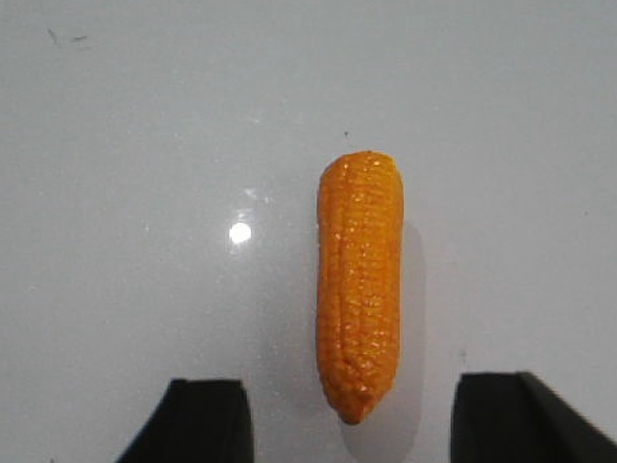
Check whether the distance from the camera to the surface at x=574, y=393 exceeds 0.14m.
yes
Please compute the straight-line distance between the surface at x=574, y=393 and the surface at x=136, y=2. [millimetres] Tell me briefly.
From the surface at x=574, y=393 to the surface at x=136, y=2 it is 378mm.
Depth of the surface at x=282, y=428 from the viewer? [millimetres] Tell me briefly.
Seen from the camera, the surface at x=282, y=428 lies at a depth of 310mm.
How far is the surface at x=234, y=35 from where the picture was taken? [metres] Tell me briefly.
The distance from the camera to the surface at x=234, y=35 is 0.446m.
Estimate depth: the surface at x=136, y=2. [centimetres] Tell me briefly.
The range from the camera to the surface at x=136, y=2 is 47.2cm.
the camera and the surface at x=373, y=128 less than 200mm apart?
no
